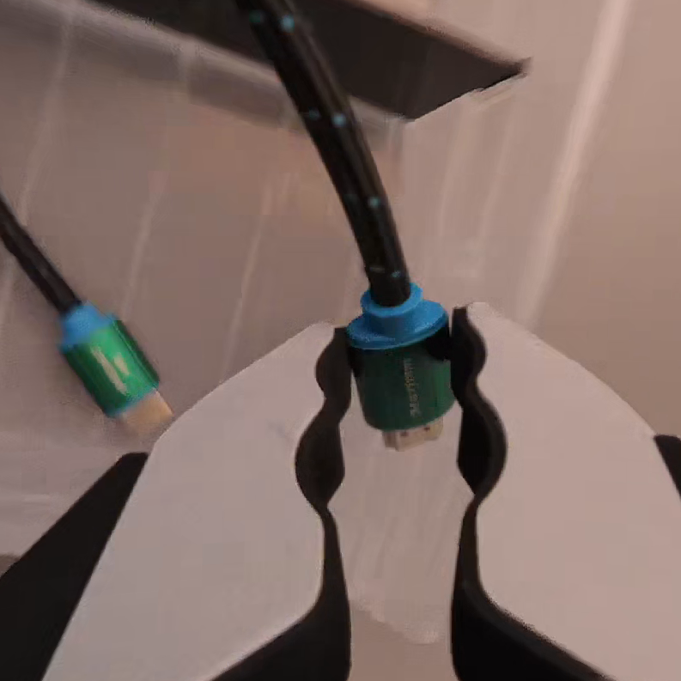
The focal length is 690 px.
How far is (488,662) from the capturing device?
0.069 meters

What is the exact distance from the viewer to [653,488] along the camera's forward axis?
83mm

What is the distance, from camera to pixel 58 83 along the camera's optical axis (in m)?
0.221

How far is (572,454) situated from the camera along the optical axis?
9.0 centimetres

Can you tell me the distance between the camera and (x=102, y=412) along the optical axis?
232 millimetres

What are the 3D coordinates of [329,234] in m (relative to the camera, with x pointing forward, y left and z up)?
(0.240, 0.002, 0.035)

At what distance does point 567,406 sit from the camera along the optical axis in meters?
0.099

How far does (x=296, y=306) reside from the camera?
24.0 centimetres

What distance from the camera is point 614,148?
0.260 meters

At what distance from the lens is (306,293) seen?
241mm
